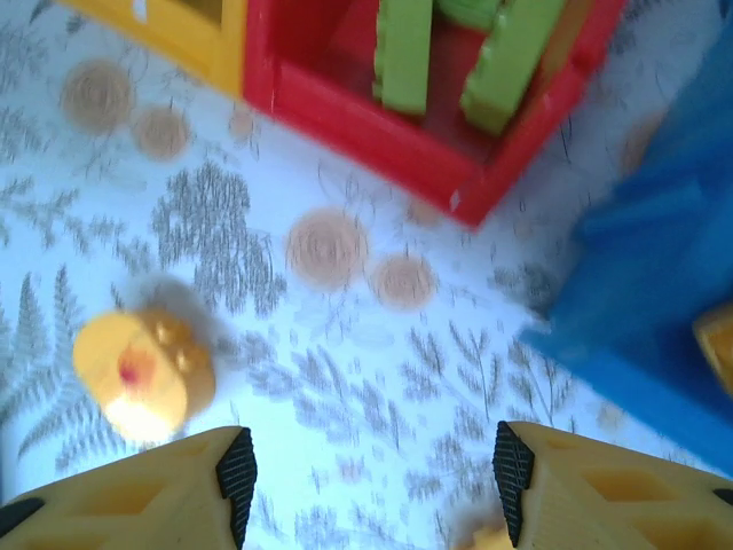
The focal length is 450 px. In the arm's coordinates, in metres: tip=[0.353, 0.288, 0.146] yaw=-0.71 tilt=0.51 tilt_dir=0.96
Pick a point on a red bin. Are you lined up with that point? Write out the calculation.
Red bin: pixel (389, 126)
Spot straight below the gripper: (387, 364)
Error right in the image ~ 0.004 m
Error up in the image ~ 0.101 m
Image right, in the arm's axes = (cos(yaw), sin(yaw)) = (cos(-0.71), sin(-0.71)) = (0.758, -0.652)
Image up, in the arm's axes = (-sin(yaw), cos(yaw)) = (0.652, 0.758)
Move = error right * image right + error up * image up = 0.004 * (0.758, -0.652) + 0.101 * (0.652, 0.758) = (0.069, 0.074) m
Target = tip + move = (0.353, 0.288) + (0.069, 0.074) = (0.422, 0.362) m
Length of the move = sqrt(0.069**2 + 0.074**2) = 0.101 m
Lined up (within 0.02 m)? 0.101 >= 0.02, so no
